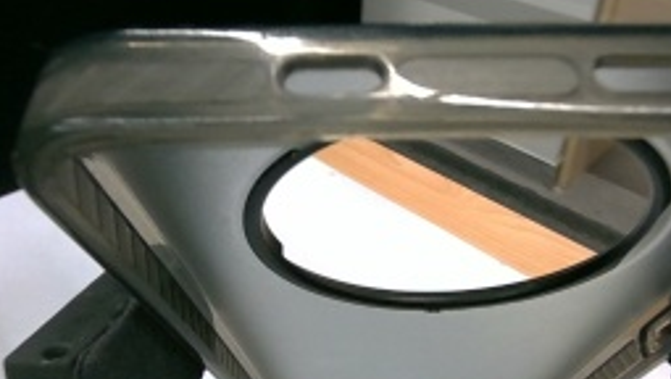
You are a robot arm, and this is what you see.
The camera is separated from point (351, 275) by 0.485 meters.
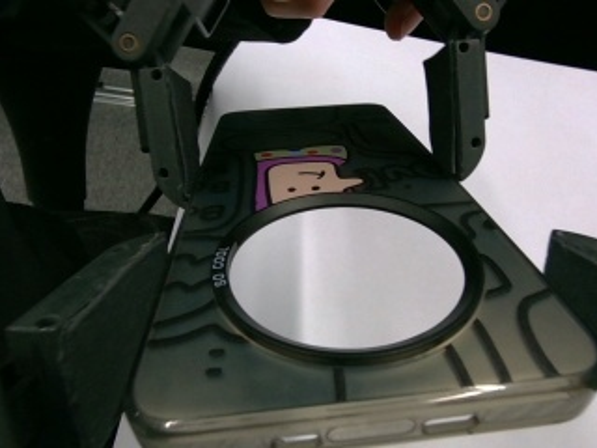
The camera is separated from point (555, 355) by 0.062 meters.
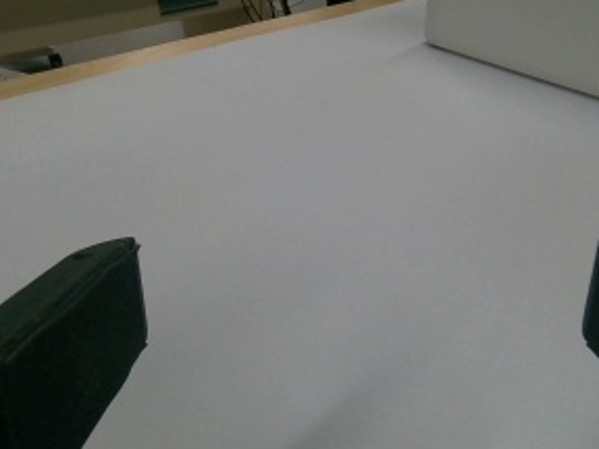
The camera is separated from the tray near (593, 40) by 0.339 meters.
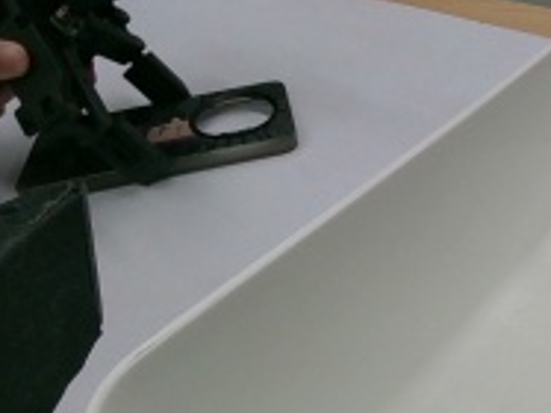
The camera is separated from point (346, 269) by 0.181 meters.
